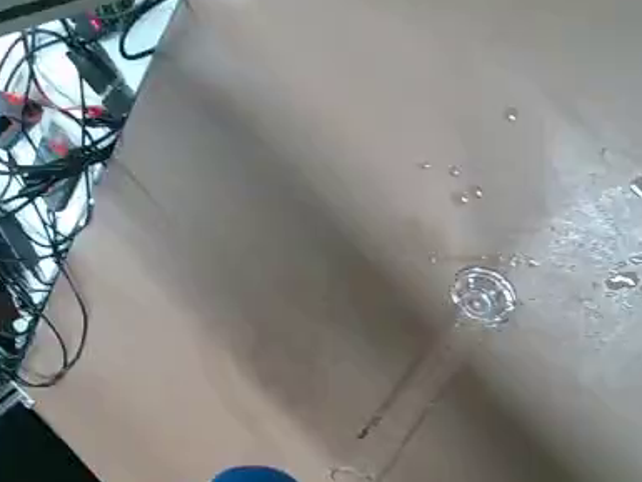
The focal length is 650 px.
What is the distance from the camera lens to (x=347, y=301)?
676 millimetres

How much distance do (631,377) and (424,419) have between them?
0.762 ft

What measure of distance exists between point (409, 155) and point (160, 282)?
42.9 cm

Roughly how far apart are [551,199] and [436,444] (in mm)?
332

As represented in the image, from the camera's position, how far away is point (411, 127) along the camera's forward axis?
1.772ft

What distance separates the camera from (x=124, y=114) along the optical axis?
72.7 cm

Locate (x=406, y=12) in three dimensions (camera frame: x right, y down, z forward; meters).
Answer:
(0.063, -0.169, 0.498)

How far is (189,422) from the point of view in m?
1.001

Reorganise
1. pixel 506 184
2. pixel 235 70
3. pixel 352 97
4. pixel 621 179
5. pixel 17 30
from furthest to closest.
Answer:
pixel 235 70 → pixel 352 97 → pixel 506 184 → pixel 621 179 → pixel 17 30

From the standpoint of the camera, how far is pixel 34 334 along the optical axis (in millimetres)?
1159

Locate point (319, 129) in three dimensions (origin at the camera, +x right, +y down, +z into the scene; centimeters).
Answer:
(-0.2, -9.9, 59.1)

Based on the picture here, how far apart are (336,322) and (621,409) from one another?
0.290m

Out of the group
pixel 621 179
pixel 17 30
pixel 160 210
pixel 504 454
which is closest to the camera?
pixel 17 30

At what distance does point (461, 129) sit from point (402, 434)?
37.7 centimetres

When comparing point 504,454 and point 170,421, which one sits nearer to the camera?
point 504,454

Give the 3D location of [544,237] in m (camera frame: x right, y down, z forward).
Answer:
(0.178, -0.002, 0.523)

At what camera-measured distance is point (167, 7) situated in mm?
617

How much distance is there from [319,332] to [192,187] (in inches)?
8.48

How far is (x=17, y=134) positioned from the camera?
834 millimetres

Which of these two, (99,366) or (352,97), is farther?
(99,366)

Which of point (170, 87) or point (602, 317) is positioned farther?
point (170, 87)

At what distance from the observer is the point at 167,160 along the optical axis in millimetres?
724

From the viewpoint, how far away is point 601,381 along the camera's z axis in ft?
1.824
